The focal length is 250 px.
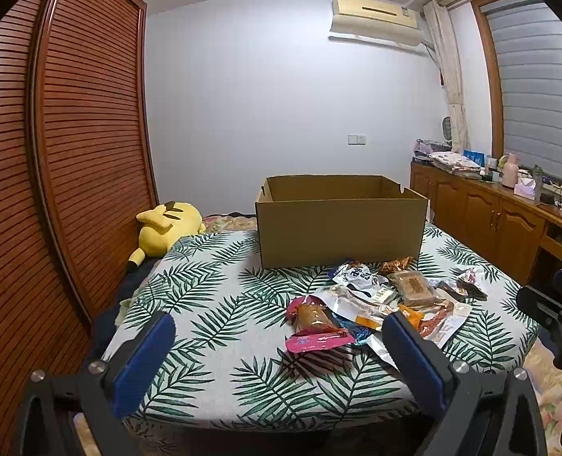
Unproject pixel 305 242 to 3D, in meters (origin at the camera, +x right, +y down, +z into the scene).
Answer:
(0.040, 0.024, 0.416)

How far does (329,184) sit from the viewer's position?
0.609m

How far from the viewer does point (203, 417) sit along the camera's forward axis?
0.563 feet

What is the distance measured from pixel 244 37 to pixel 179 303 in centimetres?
223.0

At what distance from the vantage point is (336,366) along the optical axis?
9.03 inches

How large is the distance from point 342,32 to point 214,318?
242.6cm

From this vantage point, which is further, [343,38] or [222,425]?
[343,38]

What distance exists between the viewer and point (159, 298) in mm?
358

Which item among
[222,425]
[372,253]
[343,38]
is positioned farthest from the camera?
[343,38]

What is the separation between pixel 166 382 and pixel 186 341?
69 millimetres

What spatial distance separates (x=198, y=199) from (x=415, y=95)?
2.326 m

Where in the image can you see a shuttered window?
(548, 94)

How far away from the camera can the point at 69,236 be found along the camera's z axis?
546 millimetres

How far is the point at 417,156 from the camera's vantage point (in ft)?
6.783

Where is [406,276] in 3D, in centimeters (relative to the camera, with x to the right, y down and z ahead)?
(19.8, 7.4, 34.9)

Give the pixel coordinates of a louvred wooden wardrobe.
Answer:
[59, 167]

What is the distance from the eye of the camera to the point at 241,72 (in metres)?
1.805

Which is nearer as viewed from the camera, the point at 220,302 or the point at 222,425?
the point at 222,425

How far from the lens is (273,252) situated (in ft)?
1.392
